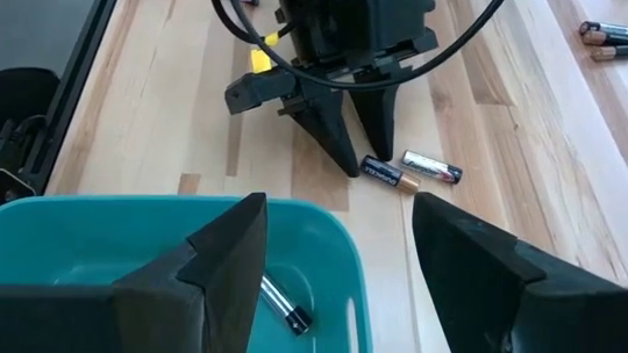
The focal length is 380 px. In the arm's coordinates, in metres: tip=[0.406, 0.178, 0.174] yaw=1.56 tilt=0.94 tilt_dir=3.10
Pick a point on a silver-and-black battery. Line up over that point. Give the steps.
Silver-and-black battery: pixel (291, 312)
Spot straight below the gripper: (306, 310)
Gap right in the picture ~ -0.010 m
Gap up in the picture ~ -0.002 m
Picture right, in the arm's axes = (cos(yaw), sin(yaw)) = (cos(1.56), sin(1.56)) = (0.011, 1.000)
Picture up, in the arm's axes = (-sin(yaw), cos(yaw)) = (-1.000, 0.011)
Move = gap right * picture right + gap up * picture up = -0.010 * (0.011, 1.000) + (-0.002) * (-1.000, 0.011) = (0.002, -0.010) m
New position = tip + move = (0.406, 0.178) + (0.002, -0.010) = (0.408, 0.168) m
Length of the move = sqrt(0.002**2 + (-0.010)**2) = 0.010 m
Lined up to begin with (within 0.02 m)? 0.010 < 0.02, so yes
